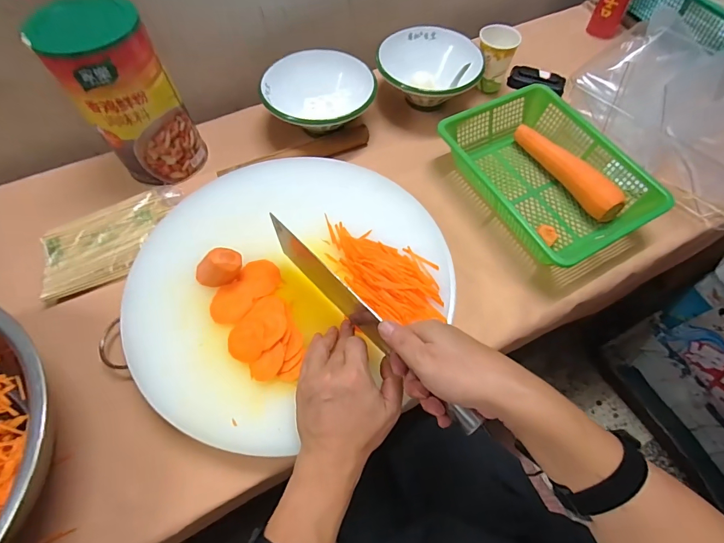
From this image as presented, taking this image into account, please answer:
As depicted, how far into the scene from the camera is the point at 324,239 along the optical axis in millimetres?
531

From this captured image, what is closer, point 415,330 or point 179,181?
point 415,330

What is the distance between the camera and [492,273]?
0.556m

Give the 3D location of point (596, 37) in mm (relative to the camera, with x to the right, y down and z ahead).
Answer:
(512, -507, 815)

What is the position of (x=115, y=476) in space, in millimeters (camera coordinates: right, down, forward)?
(-275, 231, 445)

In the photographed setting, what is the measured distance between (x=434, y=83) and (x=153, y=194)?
51.3 cm

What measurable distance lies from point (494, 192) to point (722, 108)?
0.482 m

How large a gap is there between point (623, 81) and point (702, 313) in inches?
21.57

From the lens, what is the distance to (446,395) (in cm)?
30.7

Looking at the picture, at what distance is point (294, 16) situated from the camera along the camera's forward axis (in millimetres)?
688

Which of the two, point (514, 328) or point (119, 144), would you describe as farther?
point (119, 144)

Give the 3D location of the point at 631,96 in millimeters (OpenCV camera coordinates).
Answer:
(413, -266, 567)

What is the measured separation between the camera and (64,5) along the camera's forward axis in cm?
48.1

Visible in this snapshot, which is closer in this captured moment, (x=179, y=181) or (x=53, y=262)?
(x=53, y=262)

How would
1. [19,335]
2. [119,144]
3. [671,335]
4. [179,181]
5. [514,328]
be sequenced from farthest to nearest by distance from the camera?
[671,335] > [179,181] > [119,144] > [514,328] > [19,335]

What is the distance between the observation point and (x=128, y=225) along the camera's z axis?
58.5 cm

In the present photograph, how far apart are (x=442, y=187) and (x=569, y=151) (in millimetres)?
222

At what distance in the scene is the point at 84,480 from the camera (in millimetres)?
445

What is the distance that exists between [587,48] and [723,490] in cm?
113.8

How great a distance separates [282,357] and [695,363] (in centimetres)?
94.2

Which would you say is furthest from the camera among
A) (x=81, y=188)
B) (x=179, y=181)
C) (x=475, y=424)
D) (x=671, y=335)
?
(x=671, y=335)

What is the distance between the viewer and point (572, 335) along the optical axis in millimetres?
1197

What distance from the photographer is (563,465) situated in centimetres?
29.1
